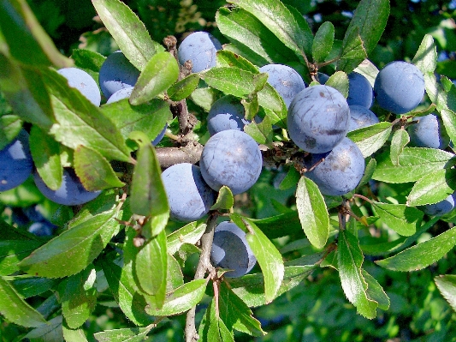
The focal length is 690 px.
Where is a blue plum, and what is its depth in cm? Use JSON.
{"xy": [318, 118], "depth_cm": 14.1}
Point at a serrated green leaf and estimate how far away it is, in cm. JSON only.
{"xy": [73, 247], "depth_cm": 13.7}
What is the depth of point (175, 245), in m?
0.154
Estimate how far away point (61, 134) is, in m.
0.124
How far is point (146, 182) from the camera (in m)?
0.116
